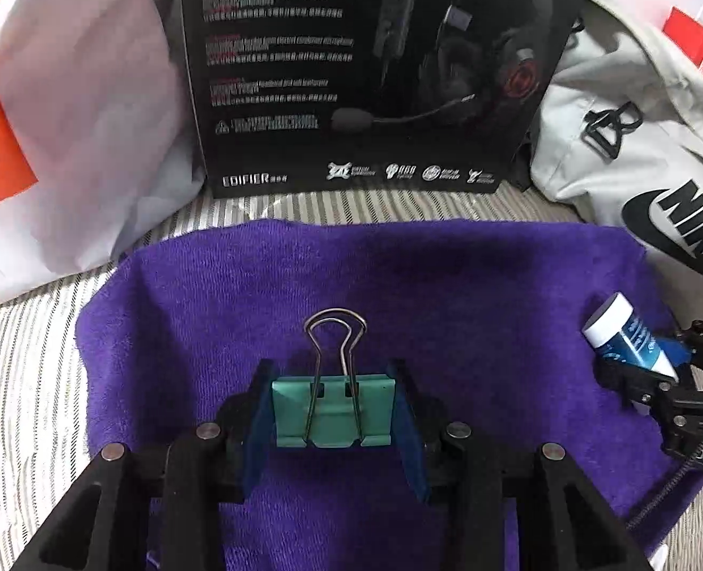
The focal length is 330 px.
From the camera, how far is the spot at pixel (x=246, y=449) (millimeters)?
Roughly 71 mm from the viewpoint.

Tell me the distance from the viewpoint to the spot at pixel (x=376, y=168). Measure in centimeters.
It's 19.6 cm away.

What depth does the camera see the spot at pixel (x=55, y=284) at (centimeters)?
About 14.3 cm from the camera.

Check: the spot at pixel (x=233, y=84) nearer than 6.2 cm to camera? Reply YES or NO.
NO.

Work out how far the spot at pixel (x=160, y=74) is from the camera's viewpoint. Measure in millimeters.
Depth: 107 mm.

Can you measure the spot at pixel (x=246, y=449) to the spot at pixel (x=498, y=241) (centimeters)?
I get 15.2 cm.

